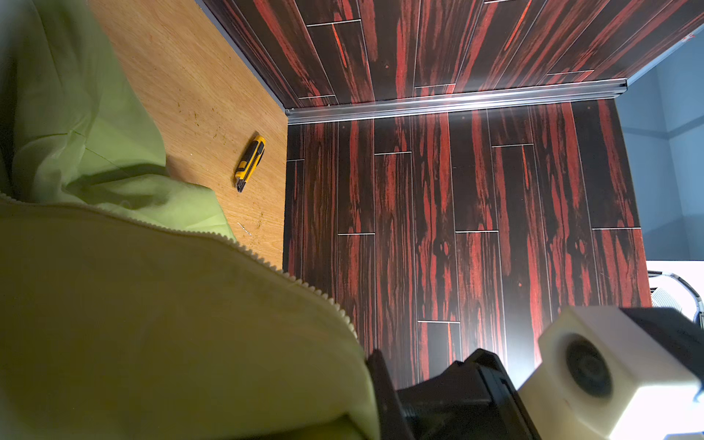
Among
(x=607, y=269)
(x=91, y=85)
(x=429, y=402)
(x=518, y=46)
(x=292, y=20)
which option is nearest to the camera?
(x=429, y=402)

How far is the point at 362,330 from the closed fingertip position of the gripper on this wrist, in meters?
0.635

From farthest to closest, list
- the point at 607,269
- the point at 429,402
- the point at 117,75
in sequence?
the point at 607,269 → the point at 117,75 → the point at 429,402

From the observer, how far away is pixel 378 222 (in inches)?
28.33

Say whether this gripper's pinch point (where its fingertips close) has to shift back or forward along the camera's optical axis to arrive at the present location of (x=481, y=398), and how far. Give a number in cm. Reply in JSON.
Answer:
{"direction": "forward", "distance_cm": 3.2}

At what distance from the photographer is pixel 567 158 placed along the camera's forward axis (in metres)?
0.669

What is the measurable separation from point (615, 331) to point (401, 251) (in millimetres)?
612

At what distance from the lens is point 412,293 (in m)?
0.681

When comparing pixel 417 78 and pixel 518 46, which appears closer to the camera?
pixel 518 46

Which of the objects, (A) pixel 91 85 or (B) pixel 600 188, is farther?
(B) pixel 600 188

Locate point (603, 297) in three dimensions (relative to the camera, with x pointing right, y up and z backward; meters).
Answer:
(0.595, -0.168, -0.612)

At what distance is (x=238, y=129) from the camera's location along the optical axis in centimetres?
51.2

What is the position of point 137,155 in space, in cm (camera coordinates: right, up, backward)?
(-26.7, 7.6, -29.2)

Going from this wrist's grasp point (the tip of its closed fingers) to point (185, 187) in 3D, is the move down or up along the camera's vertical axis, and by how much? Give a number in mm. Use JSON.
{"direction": "up", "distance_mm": 95}

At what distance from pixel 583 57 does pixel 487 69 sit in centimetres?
20.6

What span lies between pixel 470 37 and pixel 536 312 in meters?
0.626

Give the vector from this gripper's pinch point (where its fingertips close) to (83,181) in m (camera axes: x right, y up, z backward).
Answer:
(-0.285, 0.092, -0.158)

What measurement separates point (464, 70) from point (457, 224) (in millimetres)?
366

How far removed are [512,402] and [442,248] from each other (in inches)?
22.45

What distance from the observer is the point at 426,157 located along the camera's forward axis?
2.376 feet

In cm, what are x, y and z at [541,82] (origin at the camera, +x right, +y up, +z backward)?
(47.4, 35.6, -66.1)

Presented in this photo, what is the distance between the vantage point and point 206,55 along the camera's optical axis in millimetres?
432

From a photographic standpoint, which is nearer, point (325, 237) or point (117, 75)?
point (117, 75)

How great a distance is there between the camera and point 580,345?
99 mm

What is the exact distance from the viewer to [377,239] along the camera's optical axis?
71.3 centimetres

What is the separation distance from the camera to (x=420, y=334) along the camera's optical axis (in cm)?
66.6

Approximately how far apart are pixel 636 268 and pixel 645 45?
1.566 ft
